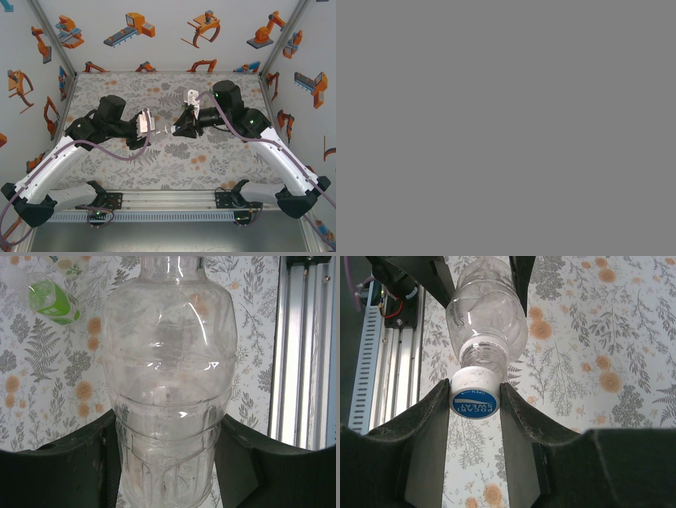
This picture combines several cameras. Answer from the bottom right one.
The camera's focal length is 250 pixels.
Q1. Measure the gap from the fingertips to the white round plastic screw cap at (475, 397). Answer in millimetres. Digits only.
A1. 15

